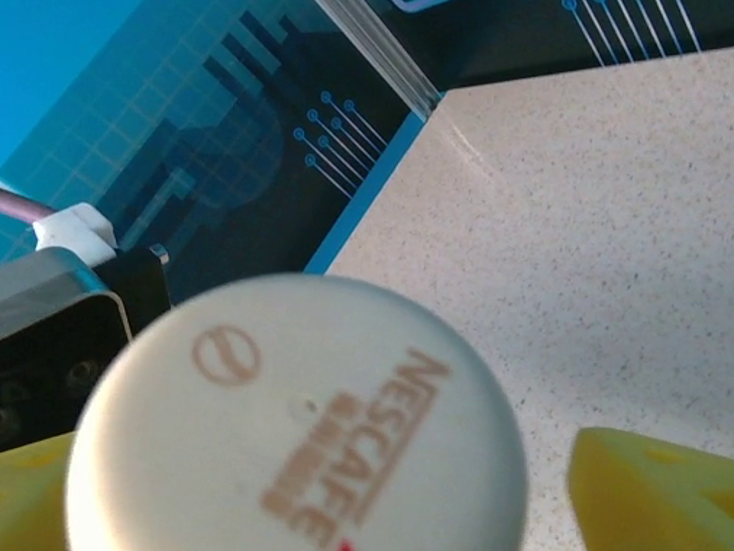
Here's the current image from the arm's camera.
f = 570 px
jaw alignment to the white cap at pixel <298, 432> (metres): 0.004 left, 0.038 up
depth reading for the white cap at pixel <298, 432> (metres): 0.046
